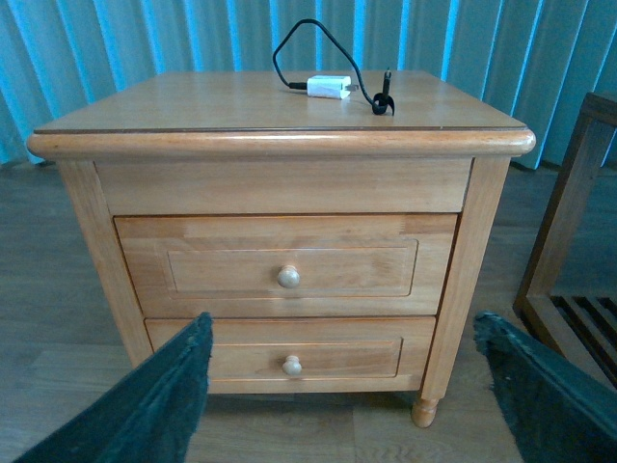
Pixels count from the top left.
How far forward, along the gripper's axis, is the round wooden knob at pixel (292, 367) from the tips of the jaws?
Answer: Around 27.8 centimeters.
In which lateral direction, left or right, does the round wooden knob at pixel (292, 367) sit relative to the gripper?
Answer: Left.
